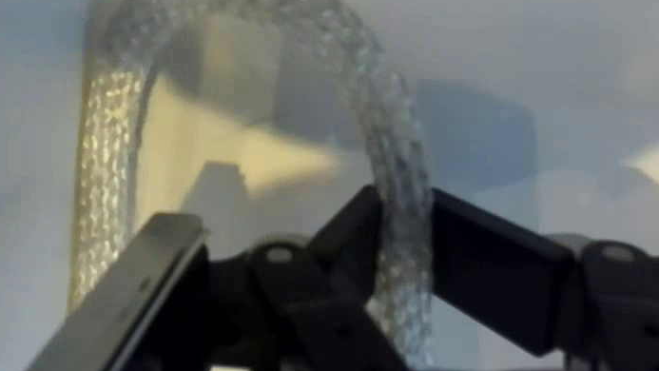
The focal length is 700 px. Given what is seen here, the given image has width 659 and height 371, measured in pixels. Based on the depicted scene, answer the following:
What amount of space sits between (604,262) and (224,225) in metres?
0.107

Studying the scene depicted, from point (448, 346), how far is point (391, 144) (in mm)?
73

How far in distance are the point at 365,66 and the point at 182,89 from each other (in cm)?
6.1

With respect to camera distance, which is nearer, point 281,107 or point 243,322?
point 243,322

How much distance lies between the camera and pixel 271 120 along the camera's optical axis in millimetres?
192

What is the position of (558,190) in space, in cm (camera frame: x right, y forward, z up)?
(6.0, 18.8, -0.1)

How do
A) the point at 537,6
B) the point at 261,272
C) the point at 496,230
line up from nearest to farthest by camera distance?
1. the point at 261,272
2. the point at 496,230
3. the point at 537,6

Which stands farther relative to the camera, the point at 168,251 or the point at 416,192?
the point at 416,192

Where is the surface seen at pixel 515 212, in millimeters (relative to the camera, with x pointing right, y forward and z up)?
(49, 190, -7)

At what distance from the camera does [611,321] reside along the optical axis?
0.101m

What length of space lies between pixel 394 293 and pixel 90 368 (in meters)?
0.078

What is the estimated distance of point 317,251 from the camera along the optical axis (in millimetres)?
131

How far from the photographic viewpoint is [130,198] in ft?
0.628

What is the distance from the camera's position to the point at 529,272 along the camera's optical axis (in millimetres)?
137

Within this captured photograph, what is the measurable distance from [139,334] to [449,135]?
0.110 metres

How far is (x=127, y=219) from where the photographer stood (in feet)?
0.631

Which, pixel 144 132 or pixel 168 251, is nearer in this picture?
pixel 168 251

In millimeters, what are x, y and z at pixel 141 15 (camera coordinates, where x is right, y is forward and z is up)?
(-49, 177, 44)

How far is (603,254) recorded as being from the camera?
0.422ft

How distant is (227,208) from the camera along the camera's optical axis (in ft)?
0.650

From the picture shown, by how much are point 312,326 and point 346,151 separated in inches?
3.91

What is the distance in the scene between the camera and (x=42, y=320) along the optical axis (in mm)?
184

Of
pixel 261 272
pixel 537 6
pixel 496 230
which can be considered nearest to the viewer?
pixel 261 272
